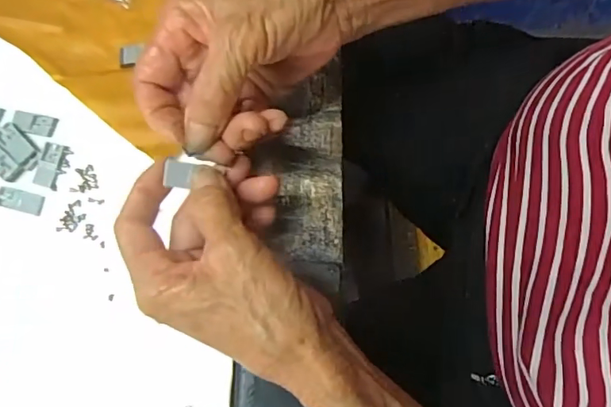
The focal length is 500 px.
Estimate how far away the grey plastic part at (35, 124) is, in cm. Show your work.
Endpoints: (12, 119), (55, 128)
Real span ~ 2.8 cm
Span in pixels = sqrt((55 - 12)**2 + (128 - 119)**2) = 44 px
Depth = focal length * real span / span in pixels = 500 * 2.8 / 44 = 31.8 cm
